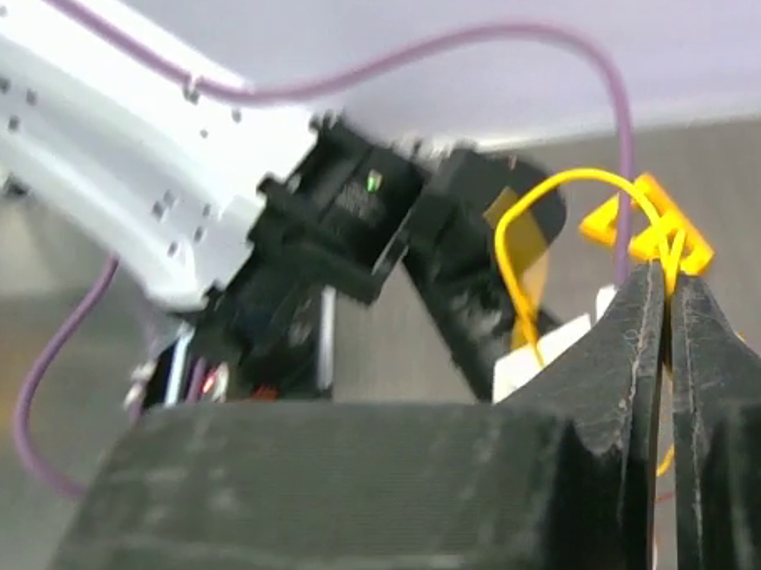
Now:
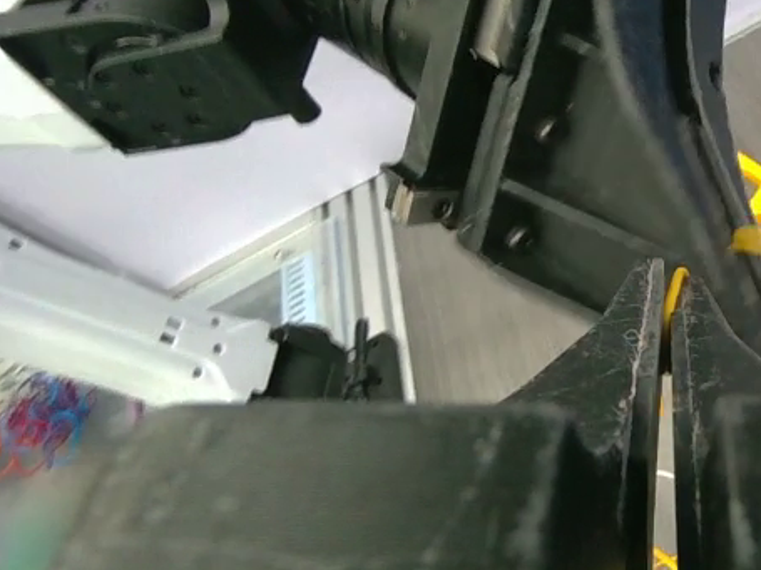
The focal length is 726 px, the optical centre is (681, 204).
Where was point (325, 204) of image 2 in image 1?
hidden
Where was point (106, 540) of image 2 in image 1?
on the gripper
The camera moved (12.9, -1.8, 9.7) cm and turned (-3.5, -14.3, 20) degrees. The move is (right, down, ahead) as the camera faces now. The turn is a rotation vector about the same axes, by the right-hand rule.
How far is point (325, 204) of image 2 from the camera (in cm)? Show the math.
In image 1: hidden, so can't triangulate
Depth ≈ 79.3 cm
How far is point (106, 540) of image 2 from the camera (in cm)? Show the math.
In image 1: it moves with the camera, so can't triangulate
Depth ≈ 3.0 cm
